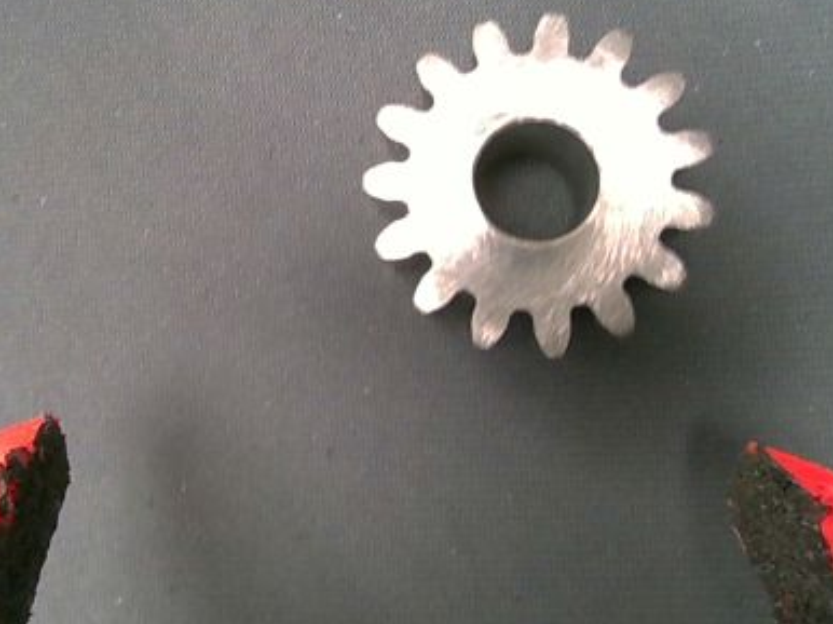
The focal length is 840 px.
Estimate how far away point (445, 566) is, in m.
0.121
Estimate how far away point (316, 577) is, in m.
0.124
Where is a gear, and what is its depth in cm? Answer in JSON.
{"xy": [547, 85], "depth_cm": 10.4}
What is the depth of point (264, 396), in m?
0.127
